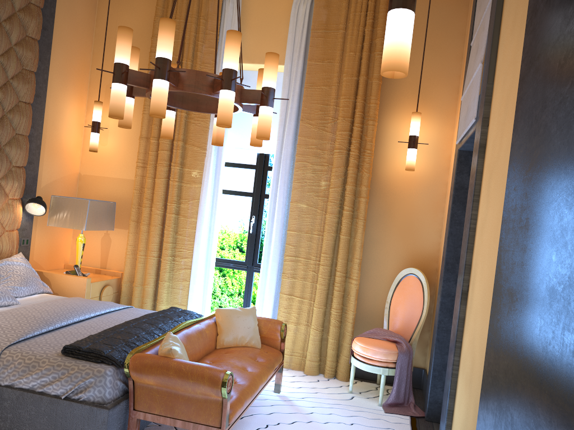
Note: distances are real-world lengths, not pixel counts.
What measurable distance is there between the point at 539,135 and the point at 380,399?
142 inches

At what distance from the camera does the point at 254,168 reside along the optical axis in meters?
5.34

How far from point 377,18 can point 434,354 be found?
3083 millimetres

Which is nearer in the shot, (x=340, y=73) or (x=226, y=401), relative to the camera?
(x=226, y=401)

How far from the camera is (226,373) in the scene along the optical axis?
2725mm

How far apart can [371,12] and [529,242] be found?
427 cm

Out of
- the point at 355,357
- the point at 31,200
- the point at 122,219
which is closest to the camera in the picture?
the point at 355,357

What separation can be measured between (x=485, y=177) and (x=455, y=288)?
4.59 feet

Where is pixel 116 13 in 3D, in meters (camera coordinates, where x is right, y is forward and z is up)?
(-1.85, 5.42, 2.31)

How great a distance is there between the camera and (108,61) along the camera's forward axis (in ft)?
17.8

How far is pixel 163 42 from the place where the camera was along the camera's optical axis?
8.83ft

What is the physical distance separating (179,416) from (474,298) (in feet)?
5.71

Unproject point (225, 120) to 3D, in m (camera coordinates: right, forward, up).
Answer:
(-0.34, 2.77, 0.58)

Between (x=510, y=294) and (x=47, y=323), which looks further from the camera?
(x=47, y=323)

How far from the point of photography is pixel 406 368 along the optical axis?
4156 mm

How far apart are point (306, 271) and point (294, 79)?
73.8 inches

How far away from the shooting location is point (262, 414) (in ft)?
12.0

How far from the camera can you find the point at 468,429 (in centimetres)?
239

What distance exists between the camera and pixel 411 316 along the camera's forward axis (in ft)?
14.6

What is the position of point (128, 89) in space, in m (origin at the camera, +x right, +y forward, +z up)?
(-1.04, 3.26, 0.90)

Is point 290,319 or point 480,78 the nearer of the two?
point 480,78

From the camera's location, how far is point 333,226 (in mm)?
4686

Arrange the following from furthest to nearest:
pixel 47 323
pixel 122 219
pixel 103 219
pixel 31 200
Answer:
1. pixel 122 219
2. pixel 103 219
3. pixel 31 200
4. pixel 47 323
